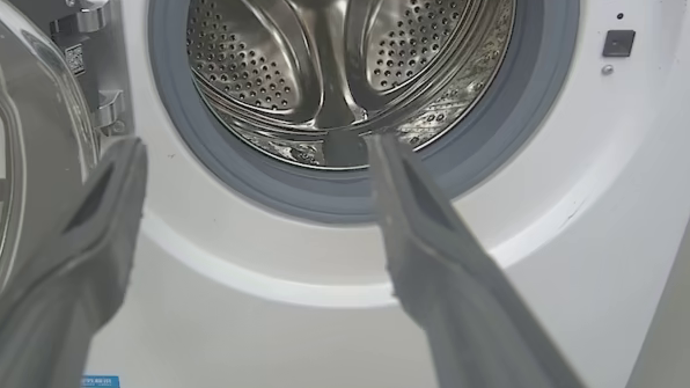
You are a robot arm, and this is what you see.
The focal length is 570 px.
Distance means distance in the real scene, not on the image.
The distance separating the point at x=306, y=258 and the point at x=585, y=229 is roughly 10 in.
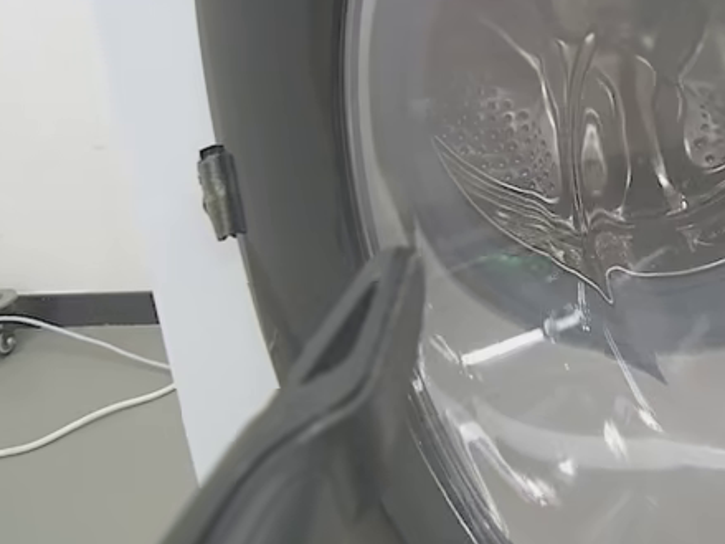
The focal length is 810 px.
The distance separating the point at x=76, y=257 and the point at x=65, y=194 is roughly 4 in.
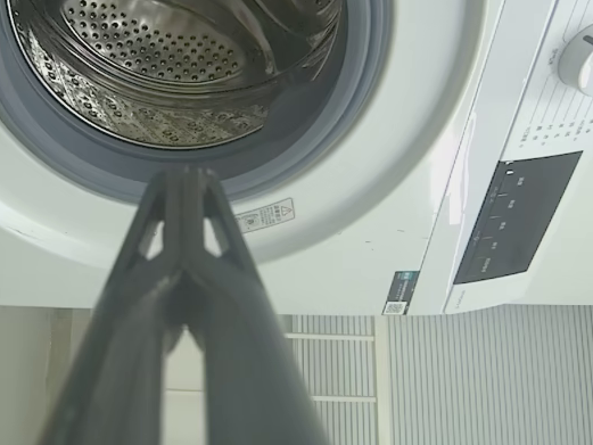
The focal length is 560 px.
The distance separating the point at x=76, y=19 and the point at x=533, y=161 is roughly 24 in.
